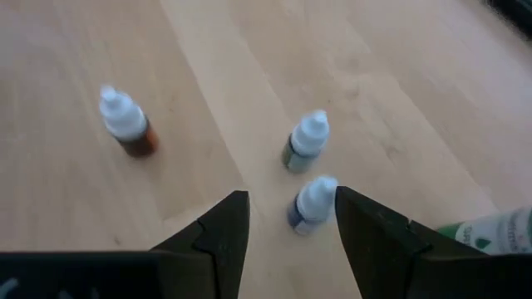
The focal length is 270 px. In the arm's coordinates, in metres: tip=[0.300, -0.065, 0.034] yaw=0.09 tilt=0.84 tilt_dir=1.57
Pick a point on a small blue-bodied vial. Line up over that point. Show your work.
Small blue-bodied vial: pixel (310, 204)
Where the gripper would land: (279, 220)
Offset right in the picture: about 0.009 m
Offset up in the picture: about -0.001 m
Picture right, in the arm's axes = (cos(yaw), sin(yaw)) = (cos(0.09), sin(0.09)) = (0.996, 0.090)
Picture up, in the arm's axes = (-sin(yaw), cos(yaw)) = (-0.090, 0.996)
Move = offset right * picture right + offset up * picture up = 0.009 * (0.996, 0.090) + (-0.001) * (-0.090, 0.996) = (0.009, 0.000) m
Target = tip + move = (0.300, -0.065) + (0.009, 0.000) = (0.309, -0.065) m
Distance to move = sqrt(0.009^2 + 0.000^2) = 0.009 m
Lined up already (within 0.02 m)? 0.009 < 0.02, so yes
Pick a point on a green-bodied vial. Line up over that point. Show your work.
Green-bodied vial: pixel (303, 142)
Where the gripper would land: (279, 220)
Offset right in the picture: about 0.008 m
Offset up in the picture: about 0.030 m
Picture right, in the arm's axes = (cos(yaw), sin(yaw)) = (cos(0.09), sin(0.09)) = (0.996, 0.090)
Picture up, in the arm's axes = (-sin(yaw), cos(yaw)) = (-0.090, 0.996)
Move = offset right * picture right + offset up * picture up = 0.008 * (0.996, 0.090) + 0.030 * (-0.090, 0.996) = (0.005, 0.031) m
Target = tip + move = (0.300, -0.065) + (0.005, 0.031) = (0.305, -0.034) m
Distance to move = sqrt(0.005^2 + 0.031^2) = 0.031 m
Lined up already (within 0.02 m)? 0.031 >= 0.02, so no
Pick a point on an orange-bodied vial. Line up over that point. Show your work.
Orange-bodied vial: pixel (125, 122)
Where the gripper would land: (279, 220)
Offset right in the picture: about -0.075 m
Offset up in the picture: about 0.034 m
Picture right, in the arm's axes = (cos(yaw), sin(yaw)) = (cos(0.09), sin(0.09)) = (0.996, 0.090)
Picture up, in the arm's axes = (-sin(yaw), cos(yaw)) = (-0.090, 0.996)
Move = offset right * picture right + offset up * picture up = -0.075 * (0.996, 0.090) + 0.034 * (-0.090, 0.996) = (-0.078, 0.027) m
Target = tip + move = (0.300, -0.065) + (-0.078, 0.027) = (0.222, -0.038) m
Distance to move = sqrt((-0.078)^2 + 0.027^2) = 0.083 m
Lined up already (within 0.02 m)? 0.083 >= 0.02, so no
